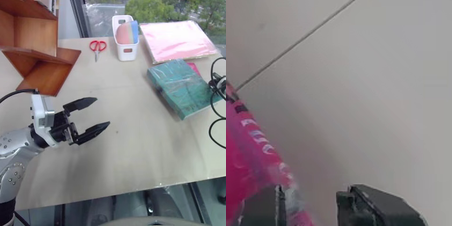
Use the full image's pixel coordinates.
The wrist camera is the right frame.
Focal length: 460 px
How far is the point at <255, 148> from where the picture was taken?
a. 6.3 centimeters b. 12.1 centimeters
b. 12.1 centimeters

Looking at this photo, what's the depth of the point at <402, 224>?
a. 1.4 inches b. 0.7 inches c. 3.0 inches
c. 3.0 inches

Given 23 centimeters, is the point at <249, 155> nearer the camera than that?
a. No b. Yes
b. Yes

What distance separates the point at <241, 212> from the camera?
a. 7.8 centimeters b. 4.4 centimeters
a. 7.8 centimeters

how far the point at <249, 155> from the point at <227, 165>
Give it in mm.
7 millimeters

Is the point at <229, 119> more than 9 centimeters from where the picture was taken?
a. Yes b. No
a. Yes

